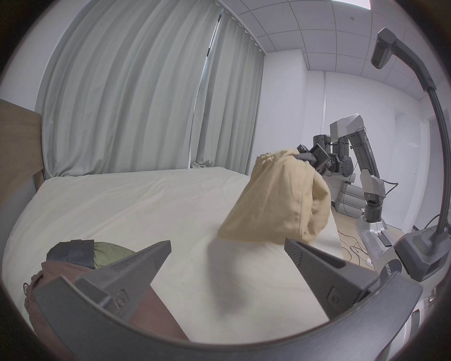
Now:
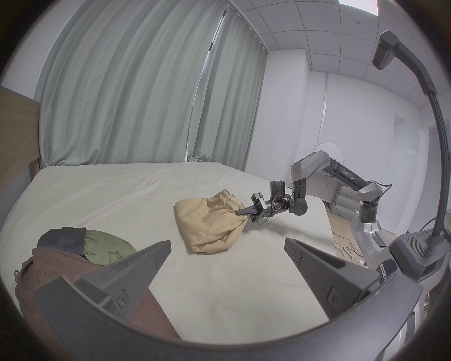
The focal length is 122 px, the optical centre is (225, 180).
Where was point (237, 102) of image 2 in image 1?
[237, 106]
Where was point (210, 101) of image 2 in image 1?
[210, 107]
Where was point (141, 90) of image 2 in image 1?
[142, 99]
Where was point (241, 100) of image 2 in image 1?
[241, 103]
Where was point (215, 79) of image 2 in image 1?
[214, 84]
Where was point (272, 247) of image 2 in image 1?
[277, 250]
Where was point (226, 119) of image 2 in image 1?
[227, 123]
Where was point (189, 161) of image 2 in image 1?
[192, 167]
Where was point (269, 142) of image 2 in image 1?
[271, 144]
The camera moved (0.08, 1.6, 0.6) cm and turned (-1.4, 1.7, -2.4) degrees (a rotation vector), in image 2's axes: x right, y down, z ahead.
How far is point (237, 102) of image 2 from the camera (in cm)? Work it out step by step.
Match in image 1: (237, 106)
Lens distortion: too large to triangulate
Estimated depth ≈ 169.2 cm
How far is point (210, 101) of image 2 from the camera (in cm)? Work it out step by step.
Match in image 1: (210, 107)
Lens distortion: too large to triangulate
Estimated depth ≈ 131.3 cm
